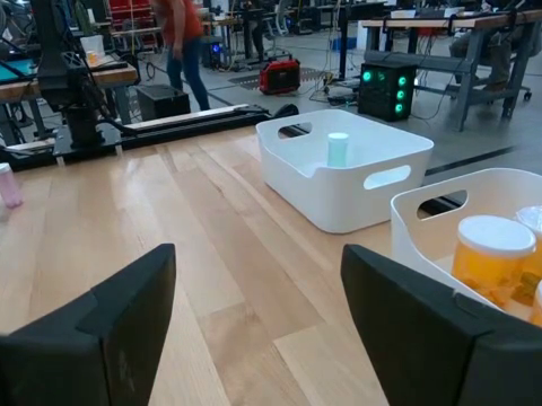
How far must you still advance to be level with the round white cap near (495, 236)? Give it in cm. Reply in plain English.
13.9 cm in the pointing direction.

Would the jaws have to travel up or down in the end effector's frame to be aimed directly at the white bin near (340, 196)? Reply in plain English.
The gripper should go down.

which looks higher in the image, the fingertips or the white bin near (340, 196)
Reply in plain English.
The white bin near (340, 196) is higher in the image.

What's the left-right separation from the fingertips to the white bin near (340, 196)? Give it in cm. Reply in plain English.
Around 10.6 cm right.

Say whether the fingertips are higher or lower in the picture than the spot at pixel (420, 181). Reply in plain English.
In the picture, the fingertips appear lower than the spot at pixel (420, 181).

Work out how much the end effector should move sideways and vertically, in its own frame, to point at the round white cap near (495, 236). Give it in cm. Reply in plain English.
It's 18.2 cm right and 5.7 cm down.

